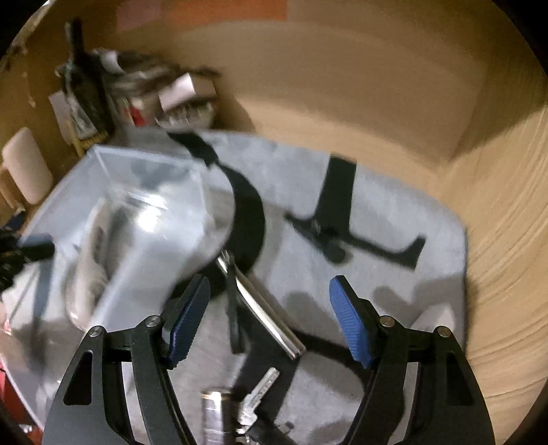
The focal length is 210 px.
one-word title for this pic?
Clutter
In this picture, how far from the camera is the point at (311, 132)? Measure in cm.
approximately 32.6 cm
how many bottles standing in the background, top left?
Just one
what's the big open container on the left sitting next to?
It's next to a grey surface with black stripes and some small items on it.
Estimate depth: the box at (147, 192). Measure in cm.
approximately 20.2 cm
